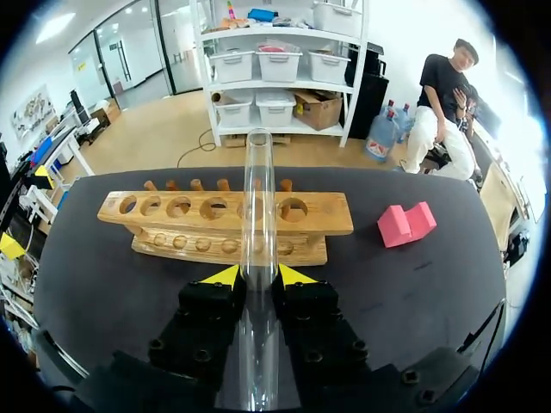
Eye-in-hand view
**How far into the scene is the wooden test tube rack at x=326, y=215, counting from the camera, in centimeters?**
Around 12.7 centimeters.

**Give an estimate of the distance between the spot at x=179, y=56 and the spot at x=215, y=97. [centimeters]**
Around 227.1 centimeters.

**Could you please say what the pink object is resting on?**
The pink object is on the dark tabletop.

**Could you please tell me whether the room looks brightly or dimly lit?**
Brightly lit

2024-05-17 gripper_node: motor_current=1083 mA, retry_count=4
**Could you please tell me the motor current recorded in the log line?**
1083 mA

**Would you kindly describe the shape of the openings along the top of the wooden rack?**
The openings are round holes.

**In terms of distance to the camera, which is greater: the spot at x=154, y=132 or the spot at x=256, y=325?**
The spot at x=154, y=132.

